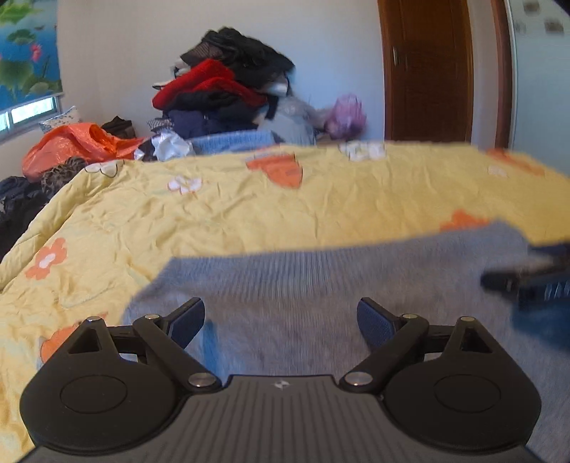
I want to know how far the surface at (209, 74) is from the grey sweater seen at (321, 285). Measure in centimetres.
=> 146.5
Give the depth of the surface at (412, 58) relative to the camera. Measure in centimetres.
=> 159.4
Say how far the surface at (231, 433) is from the surface at (57, 301). Measure in centimetres.
=> 28.6
What is the depth value of the grey sweater seen at (321, 285)? Measure in centimetres.
=> 19.9
